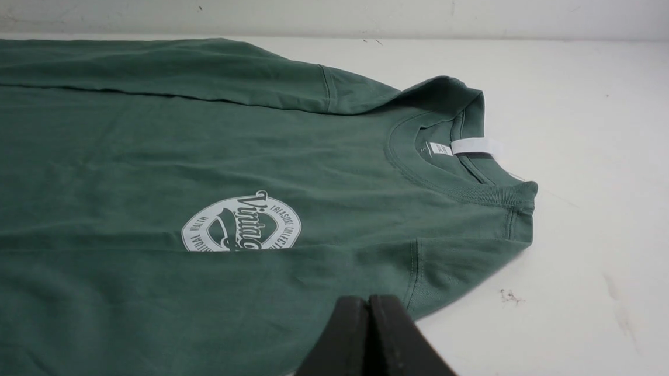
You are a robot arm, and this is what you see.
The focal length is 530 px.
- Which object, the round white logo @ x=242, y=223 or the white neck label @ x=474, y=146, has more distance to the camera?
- the white neck label
